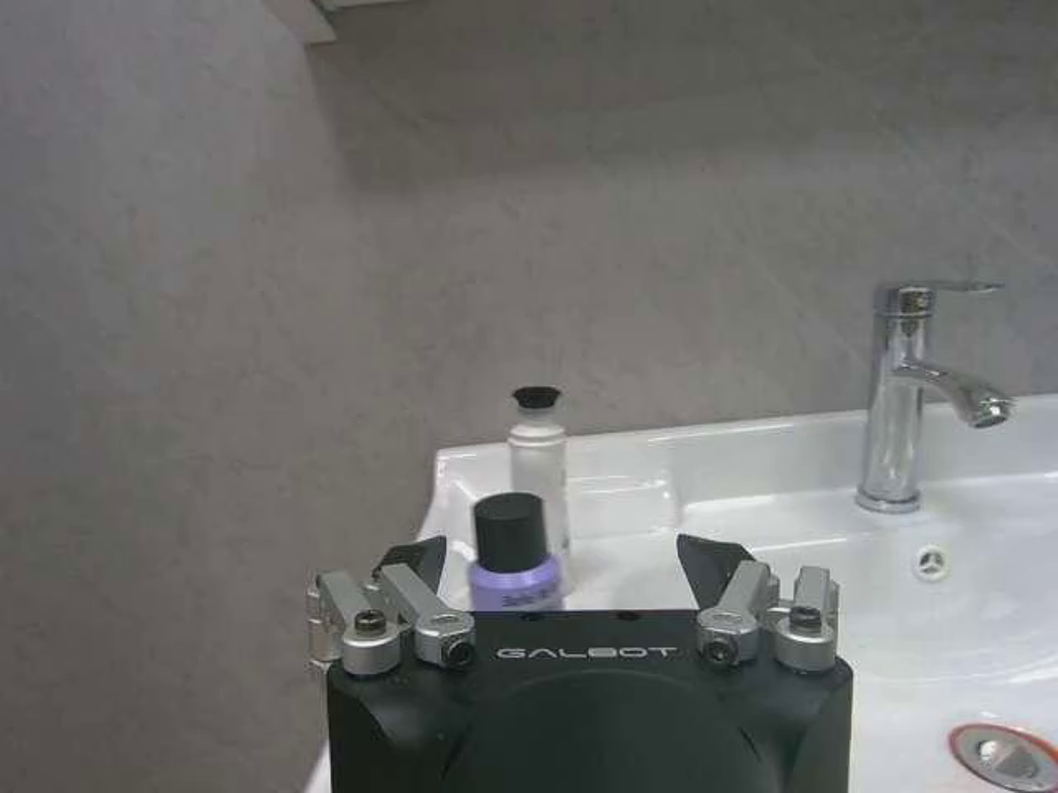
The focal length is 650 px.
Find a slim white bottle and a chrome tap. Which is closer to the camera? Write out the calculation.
Slim white bottle: pixel (538, 460), depth ≈ 42.8 cm
Chrome tap: pixel (901, 397), depth ≈ 51.0 cm
Comparison: 42.8 < 51.0
Closer to the camera: slim white bottle
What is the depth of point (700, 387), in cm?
59.3
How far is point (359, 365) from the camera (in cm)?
59.0
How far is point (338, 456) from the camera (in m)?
0.608
